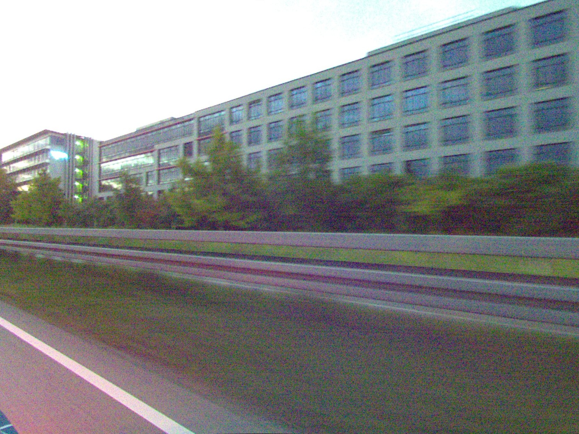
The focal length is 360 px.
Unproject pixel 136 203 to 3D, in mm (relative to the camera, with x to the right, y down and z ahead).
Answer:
(-18165, -1527, 41499)

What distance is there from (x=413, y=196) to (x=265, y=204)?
12.9 m

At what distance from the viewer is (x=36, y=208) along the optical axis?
55.1 meters

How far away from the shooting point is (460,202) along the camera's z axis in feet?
73.5

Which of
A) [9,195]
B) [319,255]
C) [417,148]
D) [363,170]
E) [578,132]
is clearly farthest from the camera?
[9,195]

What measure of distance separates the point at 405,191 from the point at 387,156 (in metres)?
12.7

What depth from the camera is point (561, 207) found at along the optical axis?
2126cm

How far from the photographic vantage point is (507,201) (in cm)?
2340

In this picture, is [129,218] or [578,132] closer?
[578,132]

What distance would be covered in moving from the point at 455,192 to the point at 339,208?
28.0ft

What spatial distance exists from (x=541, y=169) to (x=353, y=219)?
1258 centimetres

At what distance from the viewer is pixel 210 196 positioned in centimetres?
3688

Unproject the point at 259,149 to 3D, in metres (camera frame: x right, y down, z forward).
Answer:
(-3.94, -8.57, 46.83)

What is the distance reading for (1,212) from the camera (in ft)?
228

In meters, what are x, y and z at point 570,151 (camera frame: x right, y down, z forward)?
(21.45, -4.86, 29.38)

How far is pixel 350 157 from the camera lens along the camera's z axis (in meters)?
39.8

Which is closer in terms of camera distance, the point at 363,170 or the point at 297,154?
the point at 297,154

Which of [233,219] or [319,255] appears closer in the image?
[319,255]

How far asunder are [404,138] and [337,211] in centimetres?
1222

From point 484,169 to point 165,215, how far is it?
3100 cm

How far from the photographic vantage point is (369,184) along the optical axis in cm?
2921

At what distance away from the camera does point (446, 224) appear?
2530 cm

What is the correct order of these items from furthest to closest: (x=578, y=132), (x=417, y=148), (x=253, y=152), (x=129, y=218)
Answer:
1. (x=253, y=152)
2. (x=129, y=218)
3. (x=417, y=148)
4. (x=578, y=132)
